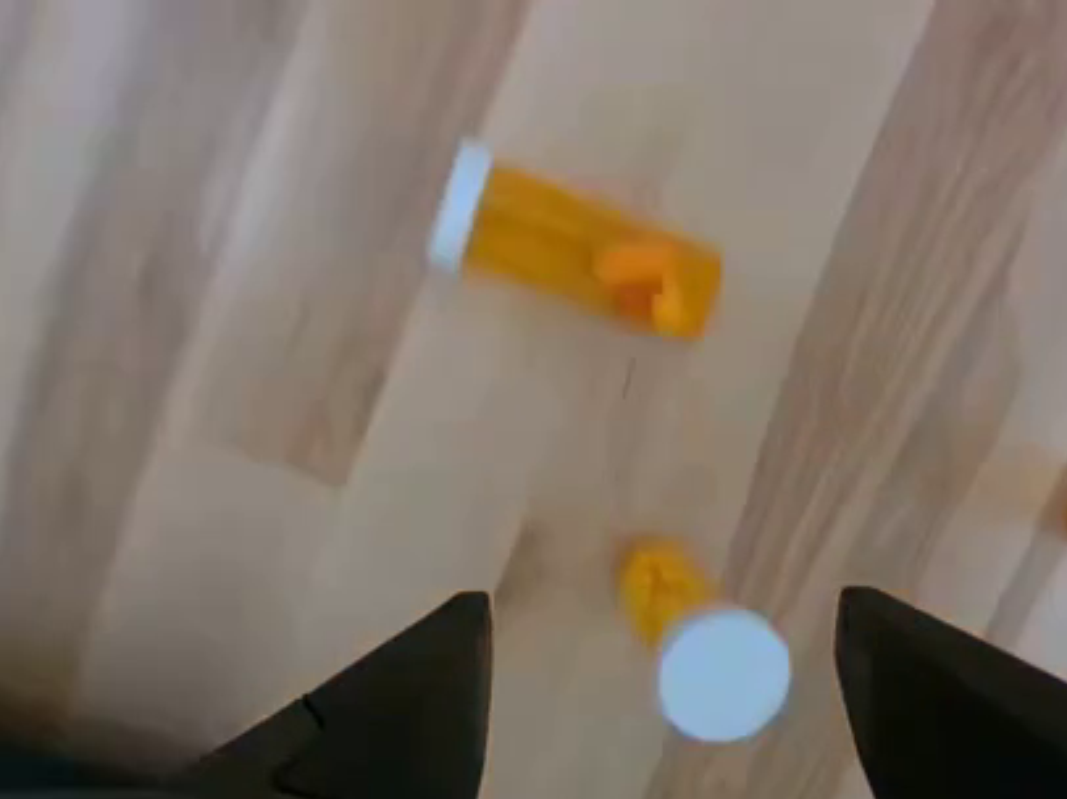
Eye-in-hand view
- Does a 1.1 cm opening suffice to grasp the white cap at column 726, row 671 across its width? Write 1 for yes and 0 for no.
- 0
